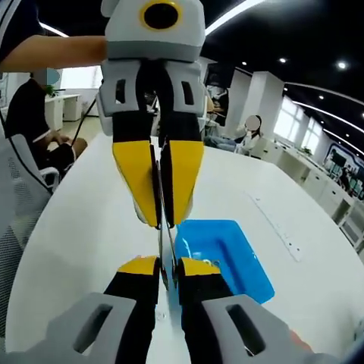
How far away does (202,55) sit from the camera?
3454mm

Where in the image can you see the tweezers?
[167, 243]

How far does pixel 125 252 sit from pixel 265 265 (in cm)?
28.0

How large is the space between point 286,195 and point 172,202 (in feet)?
2.38

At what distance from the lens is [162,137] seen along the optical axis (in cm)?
10.0

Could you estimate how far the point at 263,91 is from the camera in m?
3.27

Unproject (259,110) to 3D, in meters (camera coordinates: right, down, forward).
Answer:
(2.040, -1.852, 3.532)

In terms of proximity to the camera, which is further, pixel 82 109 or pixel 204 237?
pixel 82 109

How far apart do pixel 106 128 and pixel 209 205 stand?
35.4cm

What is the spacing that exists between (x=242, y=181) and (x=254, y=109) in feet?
12.97

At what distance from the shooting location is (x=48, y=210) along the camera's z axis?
0.789 feet

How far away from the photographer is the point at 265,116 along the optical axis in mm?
3651

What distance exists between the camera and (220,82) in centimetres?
165.6

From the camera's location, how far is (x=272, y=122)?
148.87 inches

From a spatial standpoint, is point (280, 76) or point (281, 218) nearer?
point (281, 218)

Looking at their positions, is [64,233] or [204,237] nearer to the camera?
[64,233]

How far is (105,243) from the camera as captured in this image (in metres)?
0.23

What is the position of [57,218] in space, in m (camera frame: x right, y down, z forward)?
(-0.238, 0.069, 0.235)
